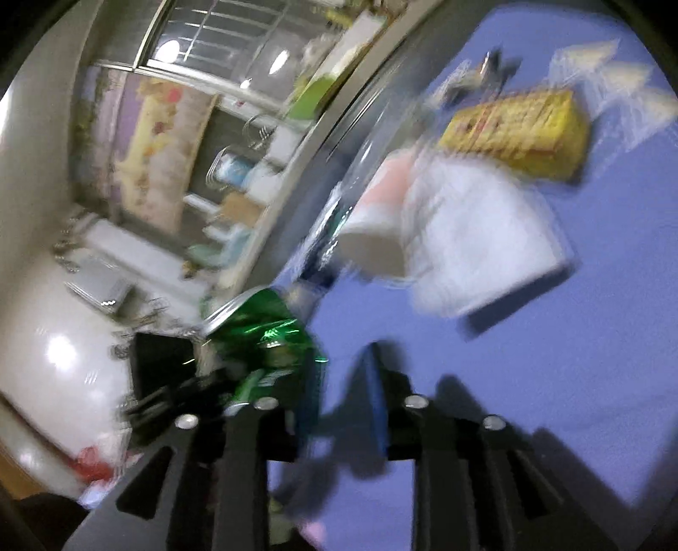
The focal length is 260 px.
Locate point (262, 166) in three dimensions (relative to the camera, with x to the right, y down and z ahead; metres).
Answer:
(-0.349, -0.536, 1.013)

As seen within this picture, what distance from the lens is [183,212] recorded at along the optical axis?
4.627 ft

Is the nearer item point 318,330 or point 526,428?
point 526,428

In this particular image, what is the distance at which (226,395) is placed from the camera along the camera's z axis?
0.16m

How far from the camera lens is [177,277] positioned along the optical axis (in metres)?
1.68

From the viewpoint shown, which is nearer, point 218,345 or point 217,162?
point 218,345

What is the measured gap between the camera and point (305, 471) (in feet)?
0.63

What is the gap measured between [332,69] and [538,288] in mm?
1041

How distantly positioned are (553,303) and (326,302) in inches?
10.14

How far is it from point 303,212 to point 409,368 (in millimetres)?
697

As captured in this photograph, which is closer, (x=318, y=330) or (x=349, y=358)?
(x=349, y=358)

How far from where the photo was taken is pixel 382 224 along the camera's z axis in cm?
13.3

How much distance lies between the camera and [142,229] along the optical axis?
148.7 cm

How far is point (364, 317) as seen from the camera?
22.0 cm

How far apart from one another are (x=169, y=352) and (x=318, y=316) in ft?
0.60

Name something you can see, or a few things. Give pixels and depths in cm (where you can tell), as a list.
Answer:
- yellow box (516, 131): 9.1 cm
- white cloth (478, 237)

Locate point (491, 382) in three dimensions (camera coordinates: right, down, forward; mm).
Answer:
(66, 41, 95)

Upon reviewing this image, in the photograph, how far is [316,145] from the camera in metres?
0.61
